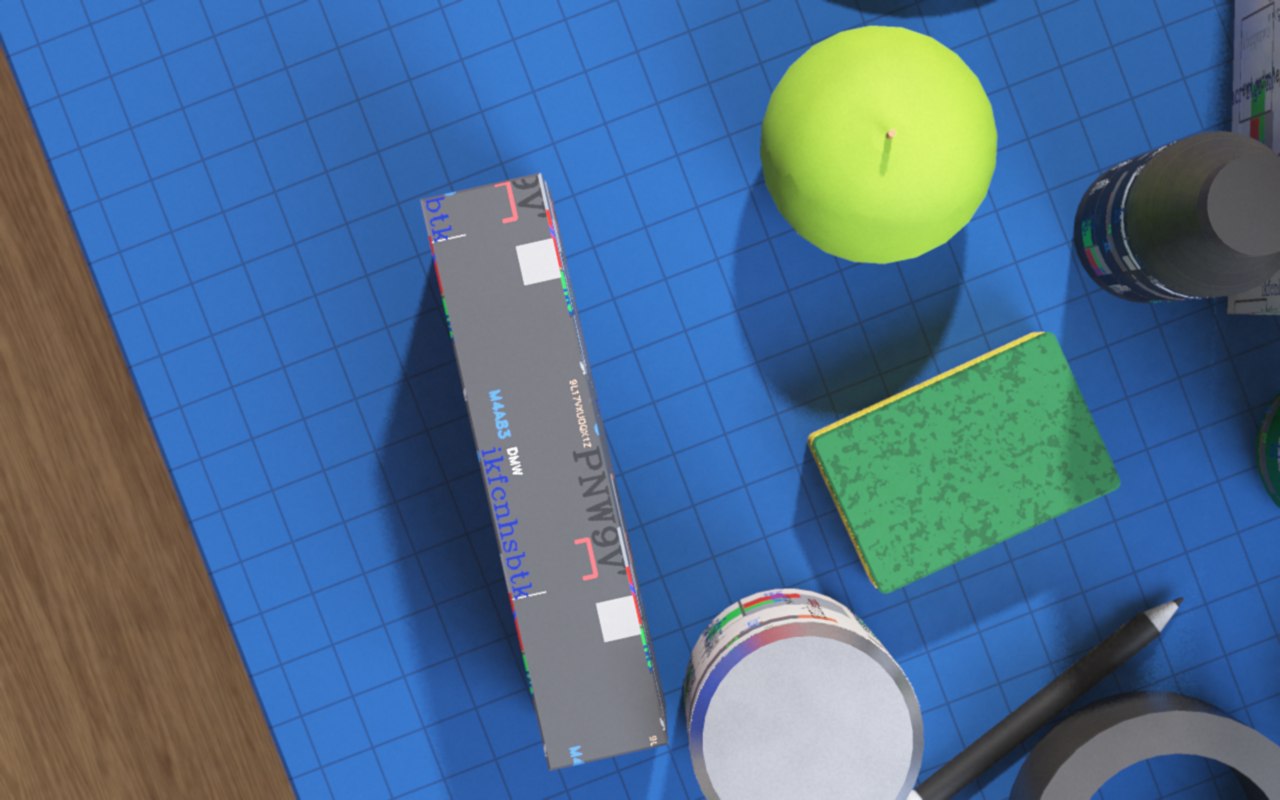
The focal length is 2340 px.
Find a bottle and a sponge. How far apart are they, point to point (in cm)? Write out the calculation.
Bottle: pixel (1184, 220), depth ~ 71.1 cm
Sponge: pixel (964, 461), depth ~ 81.2 cm
Gap in the image plane ~ 9.2 cm
Depth gap = 81.2 - 71.1 = 10.1 cm
Straight-line distance = sqrt(gap in the image plane**2 + depth gap**2) = sqrt(9.2**2 + 10.1**2) = 13.7 cm
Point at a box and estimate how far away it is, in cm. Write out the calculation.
Position in the image: (547, 470)
Opposite edges: (483, 186), (611, 756)
Apparent size = sqrt((611 - 483)**2 + (756 - 186)**2) = 584 px
Real size ~ 18.8 cm
Depth = focal length * real size / apparent size = 2340 * 18.8 / 584 = 75.3 cm
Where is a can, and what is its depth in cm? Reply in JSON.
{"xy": [799, 705], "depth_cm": 73.5}
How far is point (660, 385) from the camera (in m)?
0.842
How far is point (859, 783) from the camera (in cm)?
73.5
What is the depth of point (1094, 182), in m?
0.835
